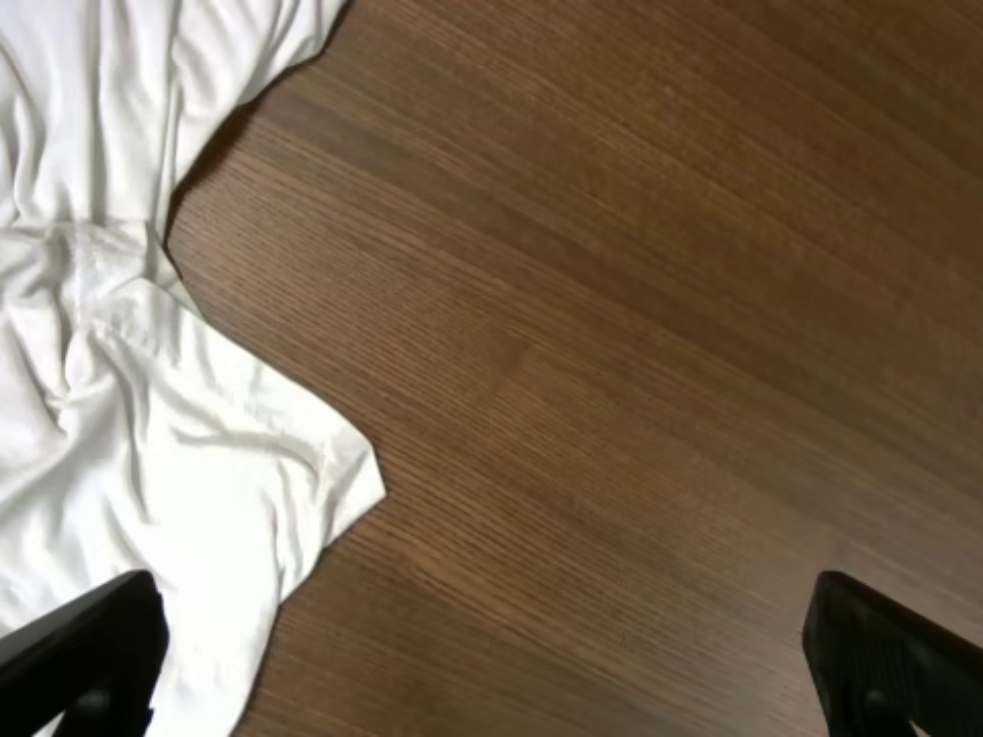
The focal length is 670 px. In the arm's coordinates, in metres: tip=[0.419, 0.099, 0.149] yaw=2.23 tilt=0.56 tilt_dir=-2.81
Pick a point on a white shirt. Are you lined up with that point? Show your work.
White shirt: pixel (19, 369)
Going straight down, the gripper lands at: (403, 486)
Error right in the image ≈ -0.126 m
Error up in the image ≈ 0.040 m
Image right, in the arm's axes = (cos(yaw), sin(yaw)) = (cos(2.23), sin(2.23)) = (-0.612, 0.790)
Image up, in the arm's axes = (-sin(yaw), cos(yaw)) = (-0.790, -0.612)
Move = error right * image right + error up * image up = -0.126 * (-0.612, 0.790) + 0.040 * (-0.790, -0.612) = (0.046, -0.124) m
New position = tip + move = (0.419, 0.099) + (0.046, -0.124) = (0.465, -0.025) m
Length of the move = sqrt(0.046^2 + (-0.124)^2) = 0.132 m
Lined up (within 0.02 m)? 0.132 >= 0.02, so no
